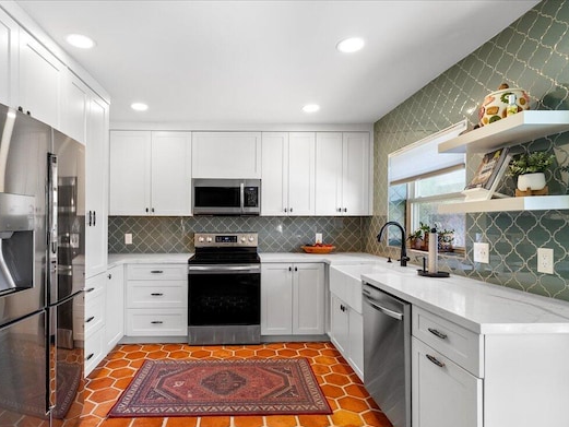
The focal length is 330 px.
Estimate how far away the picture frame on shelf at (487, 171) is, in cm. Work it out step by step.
Endpoints: (505, 148), (474, 200)
Actual span ≈ 32.2 cm
Span in pixels = sqrt((505 - 474)^2 + (200 - 148)^2) = 61 px
Depth = focal length * actual span / span in pixels = 330 * 32.2 / 61 = 174.2 cm
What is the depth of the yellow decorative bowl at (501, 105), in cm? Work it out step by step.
Endpoints: (479, 112), (528, 93)
Actual span ≈ 25.8 cm
Span in pixels = sqrt((528 - 479)^2 + (112 - 93)^2) = 53 px
Depth = focal length * actual span / span in pixels = 330 * 25.8 / 53 = 160.6 cm
